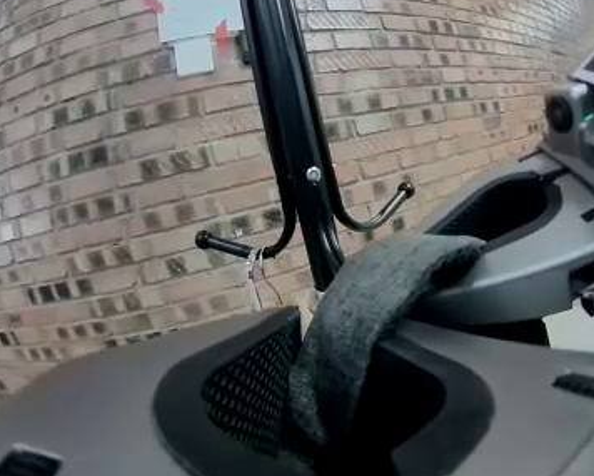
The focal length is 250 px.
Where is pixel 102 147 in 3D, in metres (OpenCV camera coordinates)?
(-0.454, -0.187, 0.481)

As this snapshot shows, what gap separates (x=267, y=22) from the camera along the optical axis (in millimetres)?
168

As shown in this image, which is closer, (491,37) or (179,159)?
(179,159)

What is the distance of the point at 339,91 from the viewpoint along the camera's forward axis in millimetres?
560

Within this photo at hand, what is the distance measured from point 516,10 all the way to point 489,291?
1502mm

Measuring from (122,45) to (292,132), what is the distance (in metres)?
0.594

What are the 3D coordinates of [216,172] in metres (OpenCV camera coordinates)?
(-0.188, -0.145, 0.551)

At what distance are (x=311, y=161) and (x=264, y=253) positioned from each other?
103mm

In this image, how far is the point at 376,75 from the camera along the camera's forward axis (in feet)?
1.864

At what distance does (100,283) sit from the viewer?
552 mm

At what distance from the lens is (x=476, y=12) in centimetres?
57.5

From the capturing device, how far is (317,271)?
0.232 meters

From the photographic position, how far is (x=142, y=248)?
1.824 feet

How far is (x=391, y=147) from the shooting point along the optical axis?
2.056 feet

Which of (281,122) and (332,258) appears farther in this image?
(332,258)

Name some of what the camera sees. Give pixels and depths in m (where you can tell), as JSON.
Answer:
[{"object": "strap", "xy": [367, 311]}, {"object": "rack", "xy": [281, 96], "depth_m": 0.187}]

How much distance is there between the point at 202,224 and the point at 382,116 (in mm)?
543
